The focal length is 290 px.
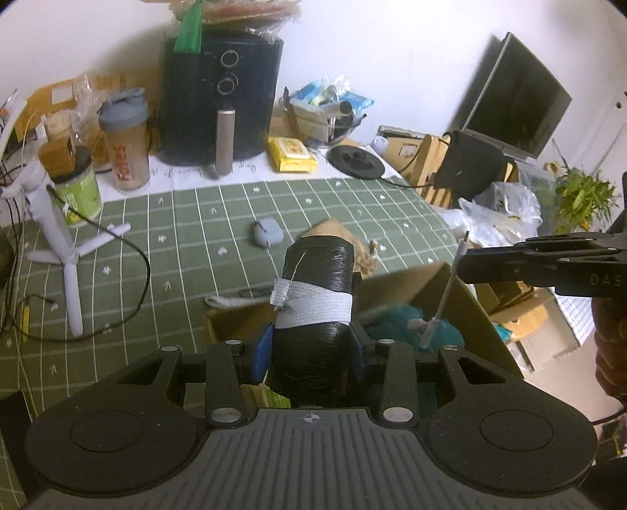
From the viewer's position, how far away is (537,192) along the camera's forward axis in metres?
0.92

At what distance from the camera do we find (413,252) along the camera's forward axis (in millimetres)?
568

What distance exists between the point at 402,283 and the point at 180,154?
0.51 m

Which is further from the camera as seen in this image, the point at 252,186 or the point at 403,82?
the point at 403,82

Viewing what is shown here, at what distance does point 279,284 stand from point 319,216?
42.3 centimetres

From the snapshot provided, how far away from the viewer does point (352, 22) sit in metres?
0.71

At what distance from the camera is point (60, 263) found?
350 mm

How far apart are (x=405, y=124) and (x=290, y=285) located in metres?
1.23

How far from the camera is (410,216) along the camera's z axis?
645mm

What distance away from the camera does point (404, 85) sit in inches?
37.99

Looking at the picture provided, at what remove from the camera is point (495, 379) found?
0.07 metres

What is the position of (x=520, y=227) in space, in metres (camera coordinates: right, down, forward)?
(0.616, -0.101, 0.691)

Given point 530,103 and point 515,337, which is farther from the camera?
point 530,103

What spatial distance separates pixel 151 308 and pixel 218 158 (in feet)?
0.99

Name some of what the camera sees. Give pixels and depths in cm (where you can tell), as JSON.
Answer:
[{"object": "open brown cardboard box", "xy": [474, 309], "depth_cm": 28.1}, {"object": "green grid-patterned counter", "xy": [188, 235], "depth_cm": 45.9}, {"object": "grey fabric band", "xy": [317, 290]}]

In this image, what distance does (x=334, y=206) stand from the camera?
597 millimetres

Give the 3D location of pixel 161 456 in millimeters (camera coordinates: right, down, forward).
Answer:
(-30, 38, 43)

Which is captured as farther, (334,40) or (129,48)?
(334,40)
